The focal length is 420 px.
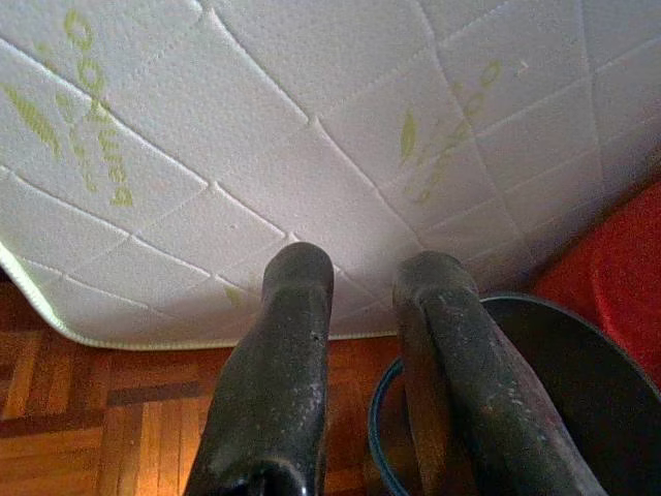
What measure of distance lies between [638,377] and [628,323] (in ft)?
0.211

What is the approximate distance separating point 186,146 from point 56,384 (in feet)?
1.481

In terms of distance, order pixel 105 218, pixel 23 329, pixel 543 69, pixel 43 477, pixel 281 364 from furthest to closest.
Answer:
1. pixel 23 329
2. pixel 43 477
3. pixel 105 218
4. pixel 543 69
5. pixel 281 364

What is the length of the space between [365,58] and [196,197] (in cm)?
18.7

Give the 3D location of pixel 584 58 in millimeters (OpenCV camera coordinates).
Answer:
(197, -148, 321)

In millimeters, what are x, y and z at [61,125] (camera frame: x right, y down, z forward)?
(-189, -85, 287)

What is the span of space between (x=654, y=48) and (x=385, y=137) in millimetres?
222

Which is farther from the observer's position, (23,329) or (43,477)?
(23,329)

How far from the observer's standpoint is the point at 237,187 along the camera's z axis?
1.211ft

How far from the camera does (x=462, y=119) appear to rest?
351 mm

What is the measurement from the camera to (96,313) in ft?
1.675

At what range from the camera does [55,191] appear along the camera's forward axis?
33.6cm

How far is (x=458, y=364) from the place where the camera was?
62mm

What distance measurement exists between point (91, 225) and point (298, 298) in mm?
370

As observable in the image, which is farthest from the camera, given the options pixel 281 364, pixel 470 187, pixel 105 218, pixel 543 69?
pixel 470 187

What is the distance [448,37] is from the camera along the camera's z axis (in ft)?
0.934

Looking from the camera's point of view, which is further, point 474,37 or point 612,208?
point 612,208

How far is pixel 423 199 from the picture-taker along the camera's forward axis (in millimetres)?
433

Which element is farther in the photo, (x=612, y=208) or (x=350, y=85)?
(x=612, y=208)

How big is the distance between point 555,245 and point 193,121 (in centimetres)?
49.2

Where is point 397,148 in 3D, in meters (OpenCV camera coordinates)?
(0.057, -0.087, 0.365)

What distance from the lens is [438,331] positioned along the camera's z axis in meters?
0.068

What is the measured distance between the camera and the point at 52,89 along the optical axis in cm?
26.5
